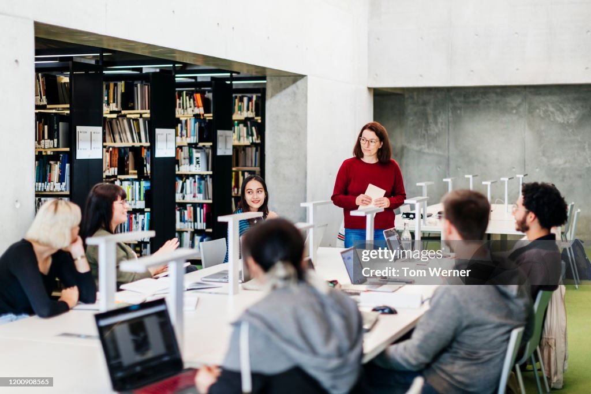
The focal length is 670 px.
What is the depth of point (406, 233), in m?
4.68
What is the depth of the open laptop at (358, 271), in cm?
378.9
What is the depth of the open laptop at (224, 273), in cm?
391.2
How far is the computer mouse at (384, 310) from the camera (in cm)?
316.4
